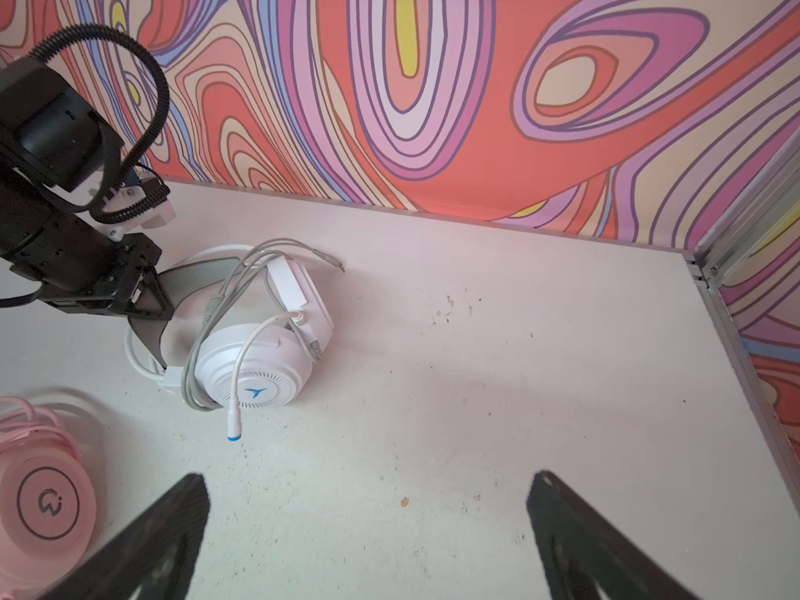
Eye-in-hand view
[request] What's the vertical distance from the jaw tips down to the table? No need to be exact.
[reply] 23 cm
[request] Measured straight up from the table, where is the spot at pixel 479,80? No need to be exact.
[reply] 17 cm
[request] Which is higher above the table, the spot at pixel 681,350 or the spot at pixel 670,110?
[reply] the spot at pixel 670,110
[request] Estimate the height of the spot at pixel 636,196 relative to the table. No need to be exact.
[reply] 5 cm
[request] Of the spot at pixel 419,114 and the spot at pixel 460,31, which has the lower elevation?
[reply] the spot at pixel 419,114
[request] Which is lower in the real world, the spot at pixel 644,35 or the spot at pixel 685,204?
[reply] the spot at pixel 685,204
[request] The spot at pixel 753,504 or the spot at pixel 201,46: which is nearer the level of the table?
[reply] the spot at pixel 753,504
